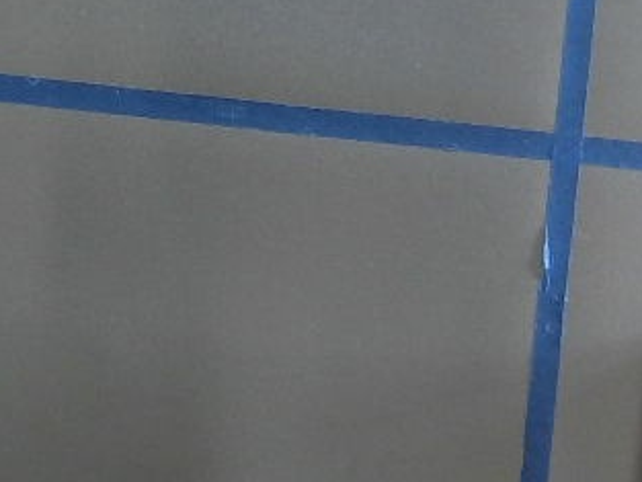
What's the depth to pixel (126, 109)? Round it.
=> Approximately 34 centimetres.
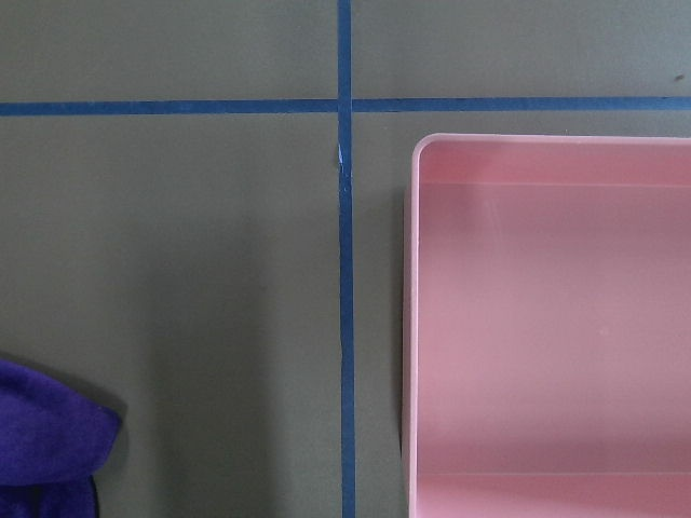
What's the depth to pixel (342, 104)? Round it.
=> Approximately 38 centimetres.
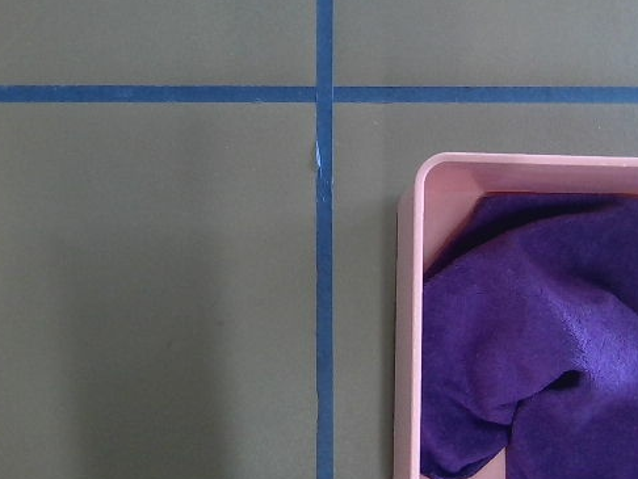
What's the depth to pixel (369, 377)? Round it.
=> Approximately 37 centimetres.
